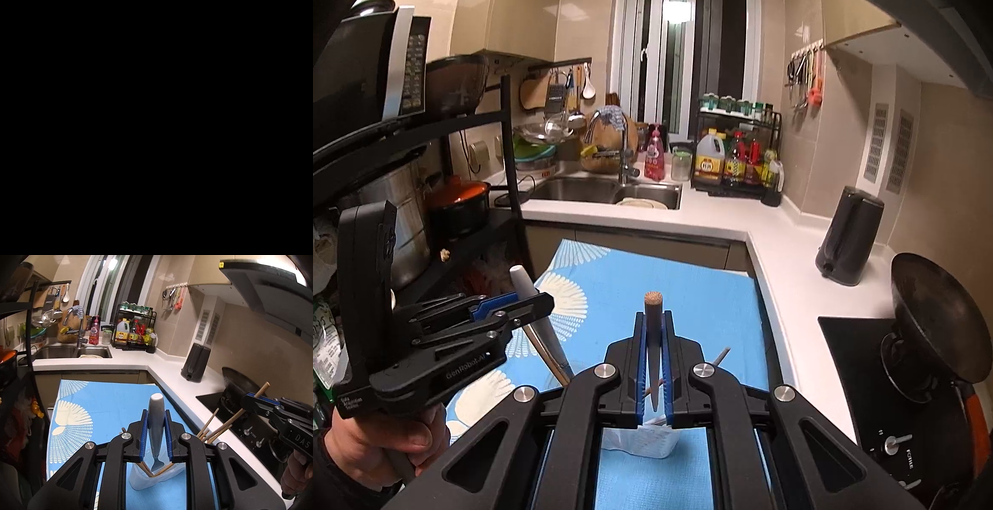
In this image, which is closer: the grey-handled utensil @ (155, 417) or the white counter @ (176, 384)? Answer in a sentence. Of the grey-handled utensil @ (155, 417) and the white counter @ (176, 384), the one in front from the camera's view is the grey-handled utensil.
Has the blue patterned mat @ (109, 400) got more than 1 metre of space between it and the camera? True or false? False
How much farther away does the spot at (127, 352) sit than the stove @ (244, 431)? Answer in a sentence. The depth of the spot at (127, 352) minus the depth of the stove @ (244, 431) comes out to 0.625 metres.
Looking at this photo, what's the depth of the black kettle @ (196, 363)? Answer in a sentence. Seen from the camera, the black kettle @ (196, 363) lies at a depth of 0.716 metres.
Tell which is farther away: the spot at (146, 320) or the spot at (115, 443). Answer in a sentence. When the spot at (146, 320) and the spot at (115, 443) are compared by camera distance, the farther is the spot at (146, 320).
